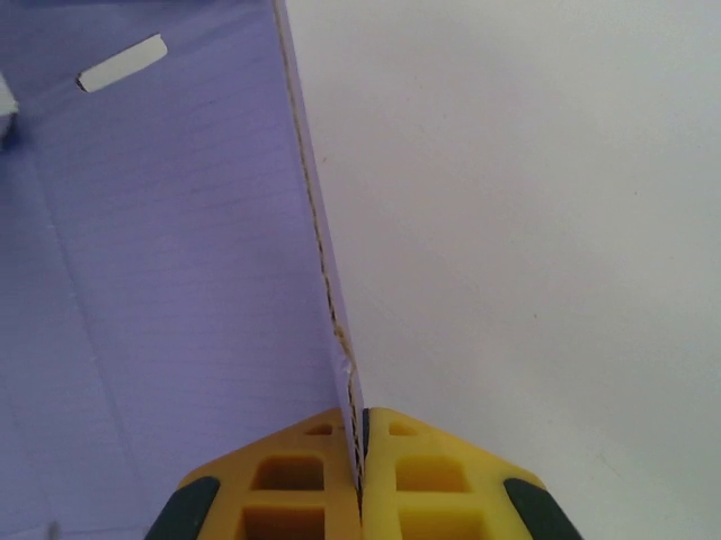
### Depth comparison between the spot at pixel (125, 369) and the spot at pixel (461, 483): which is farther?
spot at pixel (125, 369)

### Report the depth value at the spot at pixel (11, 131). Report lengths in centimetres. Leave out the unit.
23

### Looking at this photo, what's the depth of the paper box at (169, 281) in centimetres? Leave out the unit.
23

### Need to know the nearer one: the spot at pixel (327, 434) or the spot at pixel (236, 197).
spot at pixel (327, 434)

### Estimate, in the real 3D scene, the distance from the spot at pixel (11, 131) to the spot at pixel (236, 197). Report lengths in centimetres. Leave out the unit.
13

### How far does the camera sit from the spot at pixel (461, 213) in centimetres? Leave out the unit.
23

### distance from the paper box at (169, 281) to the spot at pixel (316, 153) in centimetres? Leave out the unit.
10

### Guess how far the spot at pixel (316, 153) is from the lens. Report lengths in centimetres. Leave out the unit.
23

